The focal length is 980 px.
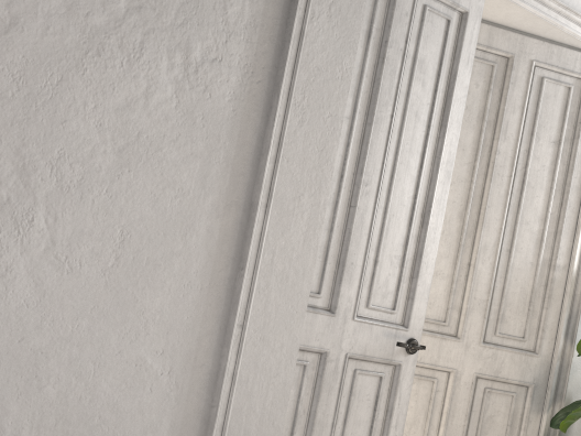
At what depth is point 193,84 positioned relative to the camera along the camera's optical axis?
12.8 ft

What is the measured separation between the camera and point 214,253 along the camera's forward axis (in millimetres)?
3997

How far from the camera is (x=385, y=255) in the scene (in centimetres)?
466

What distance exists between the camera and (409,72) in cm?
470

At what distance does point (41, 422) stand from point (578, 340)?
10.8 ft

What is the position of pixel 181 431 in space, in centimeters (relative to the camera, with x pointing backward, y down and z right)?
(-394, 87, -45)

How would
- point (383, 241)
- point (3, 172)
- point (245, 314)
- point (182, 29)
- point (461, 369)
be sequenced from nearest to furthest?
point (3, 172) → point (182, 29) → point (245, 314) → point (383, 241) → point (461, 369)

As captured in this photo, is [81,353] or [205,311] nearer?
[81,353]

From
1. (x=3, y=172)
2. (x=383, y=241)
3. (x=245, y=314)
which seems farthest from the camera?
(x=383, y=241)

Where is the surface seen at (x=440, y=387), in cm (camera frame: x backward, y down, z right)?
(-530, 93, 82)

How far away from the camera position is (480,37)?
17.8 ft

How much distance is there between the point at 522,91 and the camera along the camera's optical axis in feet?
18.0

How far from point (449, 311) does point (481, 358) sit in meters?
0.32

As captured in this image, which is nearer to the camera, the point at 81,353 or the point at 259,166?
the point at 81,353

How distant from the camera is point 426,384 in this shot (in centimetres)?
528

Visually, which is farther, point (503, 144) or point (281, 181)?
point (503, 144)

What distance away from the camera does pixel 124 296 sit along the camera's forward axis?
375 centimetres

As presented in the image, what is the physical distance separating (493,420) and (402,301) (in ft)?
3.69

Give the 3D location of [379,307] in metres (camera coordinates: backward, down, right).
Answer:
(-4.64, 0.43, 0.42)

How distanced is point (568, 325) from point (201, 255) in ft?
8.29

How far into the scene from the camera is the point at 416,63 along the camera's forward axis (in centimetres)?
471

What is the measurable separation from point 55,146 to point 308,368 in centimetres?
156

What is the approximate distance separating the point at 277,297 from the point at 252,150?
0.65 m
